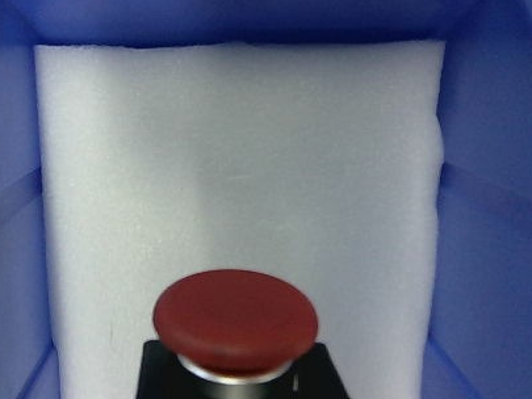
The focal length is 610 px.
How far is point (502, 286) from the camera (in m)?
0.22
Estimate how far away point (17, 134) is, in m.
0.24
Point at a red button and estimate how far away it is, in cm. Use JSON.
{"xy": [235, 320], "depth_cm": 13.8}
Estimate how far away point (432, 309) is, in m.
0.27
